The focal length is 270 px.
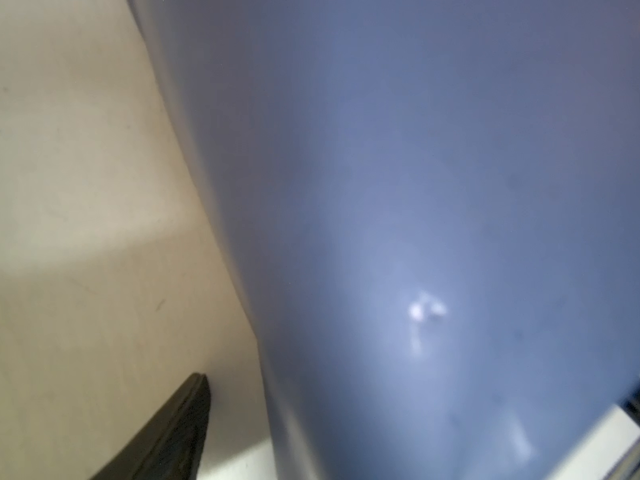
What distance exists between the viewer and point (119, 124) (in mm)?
84

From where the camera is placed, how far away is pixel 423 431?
7.0 cm

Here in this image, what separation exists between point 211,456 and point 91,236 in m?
0.088

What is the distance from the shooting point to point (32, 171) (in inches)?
2.93

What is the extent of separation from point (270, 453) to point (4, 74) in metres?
0.154

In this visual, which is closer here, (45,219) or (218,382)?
(45,219)

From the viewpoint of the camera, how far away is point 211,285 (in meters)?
0.099

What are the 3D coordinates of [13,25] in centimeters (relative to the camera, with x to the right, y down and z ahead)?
(-9.1, -6.0, 7.2)

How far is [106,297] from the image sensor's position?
0.276 feet

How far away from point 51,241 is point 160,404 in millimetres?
63

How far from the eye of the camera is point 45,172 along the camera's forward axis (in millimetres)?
76

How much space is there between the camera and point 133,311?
8.8cm

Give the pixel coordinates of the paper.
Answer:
(435,187)

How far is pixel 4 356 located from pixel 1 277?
0.023 m

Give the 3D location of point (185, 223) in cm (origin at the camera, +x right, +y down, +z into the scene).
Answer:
(-5.0, -0.6, 9.4)

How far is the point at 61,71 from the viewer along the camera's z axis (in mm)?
77
